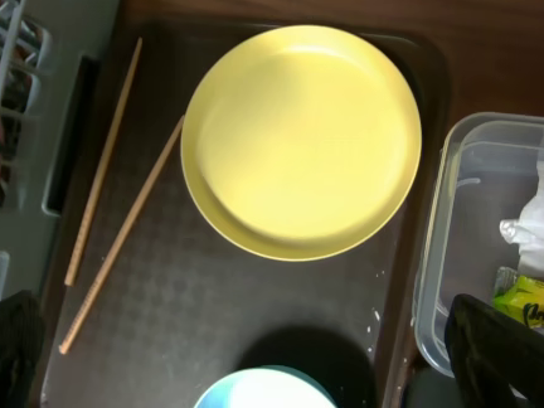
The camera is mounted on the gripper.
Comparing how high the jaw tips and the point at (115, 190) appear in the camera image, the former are lower.
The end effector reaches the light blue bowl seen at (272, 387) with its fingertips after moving 2cm right, 19cm down and 14cm forward.
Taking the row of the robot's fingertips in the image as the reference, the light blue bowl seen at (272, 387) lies below it.
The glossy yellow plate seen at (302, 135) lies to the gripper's right.
